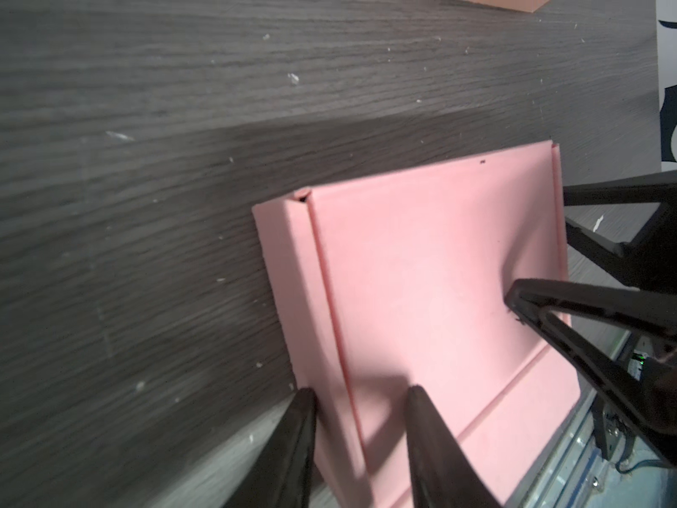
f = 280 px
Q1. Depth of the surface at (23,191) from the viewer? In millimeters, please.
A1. That's 79 millimeters.

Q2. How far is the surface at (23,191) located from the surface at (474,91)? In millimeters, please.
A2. roughly 202 millimeters

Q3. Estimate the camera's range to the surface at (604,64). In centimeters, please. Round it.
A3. Estimated at 27 centimeters.

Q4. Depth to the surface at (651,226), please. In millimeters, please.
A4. Roughly 138 millimeters.

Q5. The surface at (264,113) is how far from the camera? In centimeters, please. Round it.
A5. The depth is 11 centimeters.

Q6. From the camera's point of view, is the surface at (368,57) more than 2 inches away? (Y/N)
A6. Y

